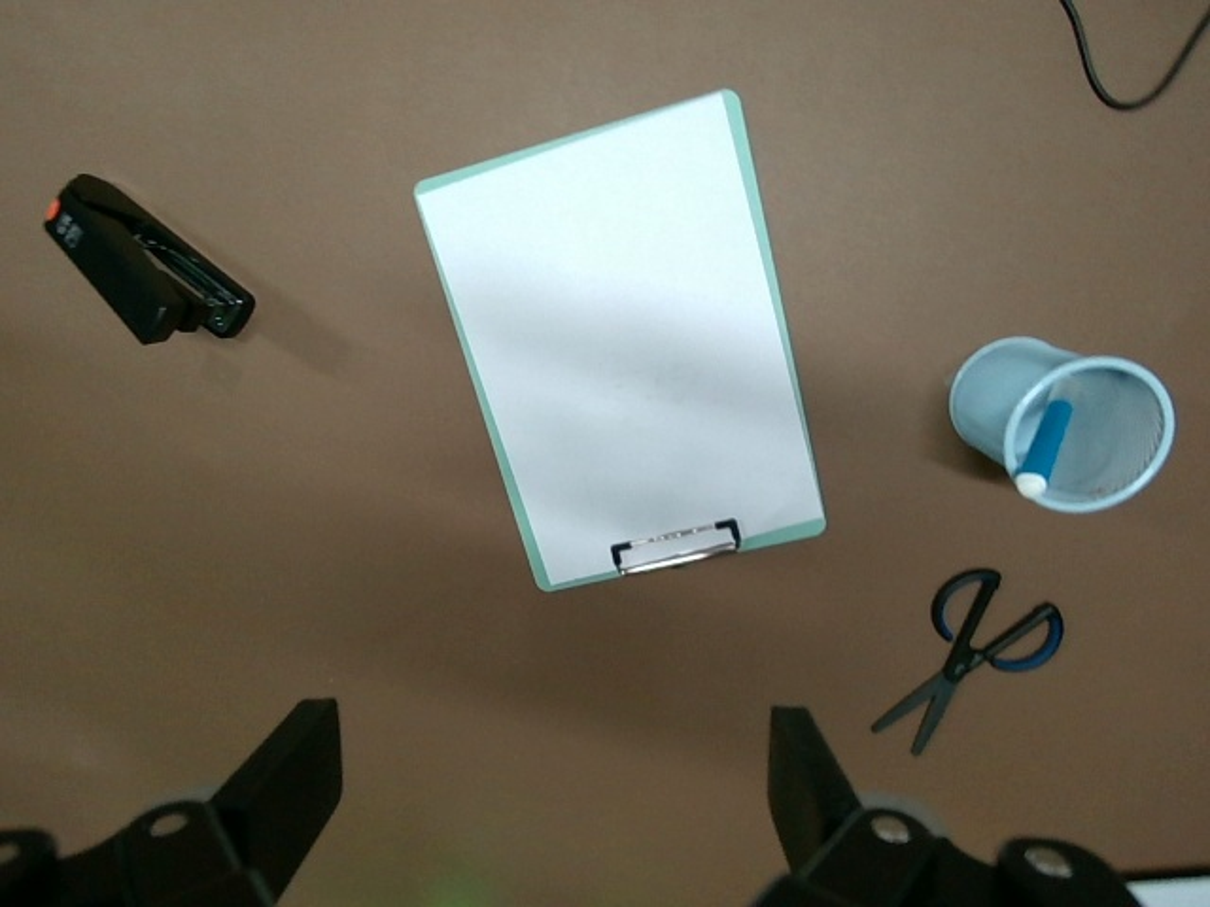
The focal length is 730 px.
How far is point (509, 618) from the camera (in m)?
0.578
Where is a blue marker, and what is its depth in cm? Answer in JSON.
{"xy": [1042, 446], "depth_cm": 42.3}
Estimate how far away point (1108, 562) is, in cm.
52.3
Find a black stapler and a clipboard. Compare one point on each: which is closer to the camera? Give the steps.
Black stapler: pixel (142, 282), depth: about 44.4 cm
Clipboard: pixel (621, 339), depth: about 50.9 cm
Compare the depths: 44.4 < 50.9
Closer: black stapler
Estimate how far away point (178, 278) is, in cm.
50.7
